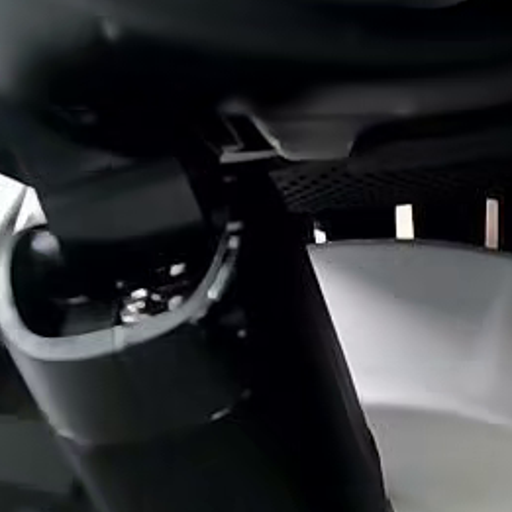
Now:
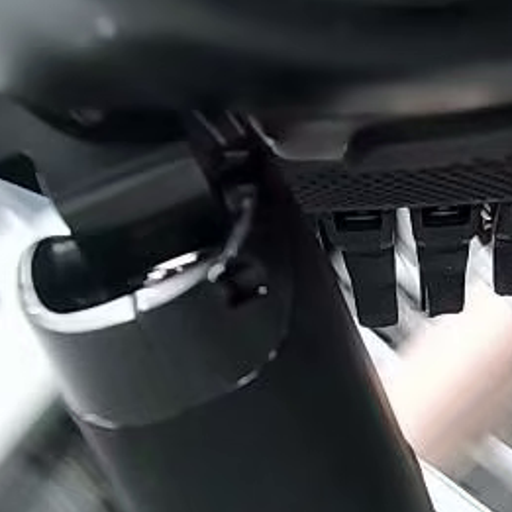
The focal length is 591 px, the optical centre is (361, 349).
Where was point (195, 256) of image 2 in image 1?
moved
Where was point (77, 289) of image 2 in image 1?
on the gripper
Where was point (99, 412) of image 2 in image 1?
on the gripper
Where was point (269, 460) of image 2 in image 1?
on the gripper
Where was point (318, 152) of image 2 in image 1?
on the gripper
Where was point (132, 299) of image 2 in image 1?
moved
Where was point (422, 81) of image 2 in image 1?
on the gripper
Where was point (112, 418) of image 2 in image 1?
on the gripper
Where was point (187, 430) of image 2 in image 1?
on the gripper
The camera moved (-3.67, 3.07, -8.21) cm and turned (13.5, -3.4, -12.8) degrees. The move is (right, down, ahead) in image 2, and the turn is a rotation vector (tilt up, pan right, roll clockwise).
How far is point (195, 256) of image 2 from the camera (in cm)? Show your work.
In image 1: it moved, so can't triangulate
Depth by eye ~ 6.0 cm
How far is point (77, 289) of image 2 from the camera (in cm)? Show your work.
In image 1: it moves with the camera, so can't triangulate
Depth by eye ~ 6.0 cm
